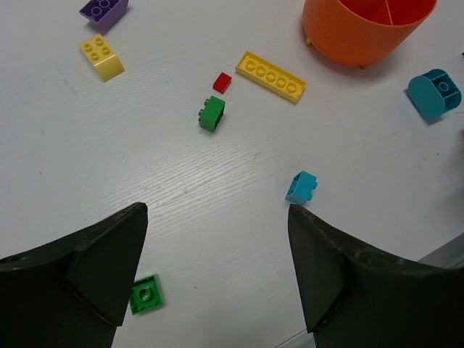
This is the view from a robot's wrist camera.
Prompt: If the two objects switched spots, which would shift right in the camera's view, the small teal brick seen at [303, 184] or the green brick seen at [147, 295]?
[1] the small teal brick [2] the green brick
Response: 2

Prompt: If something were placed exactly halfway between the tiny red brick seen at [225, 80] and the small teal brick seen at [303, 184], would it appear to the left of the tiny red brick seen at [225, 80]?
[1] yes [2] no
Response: 2

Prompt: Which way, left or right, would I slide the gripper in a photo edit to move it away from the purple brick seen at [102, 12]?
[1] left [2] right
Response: 2

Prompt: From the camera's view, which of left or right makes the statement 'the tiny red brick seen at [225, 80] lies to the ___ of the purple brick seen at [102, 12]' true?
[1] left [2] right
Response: 2

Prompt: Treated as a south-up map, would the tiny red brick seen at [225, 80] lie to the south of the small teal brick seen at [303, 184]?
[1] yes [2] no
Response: 1

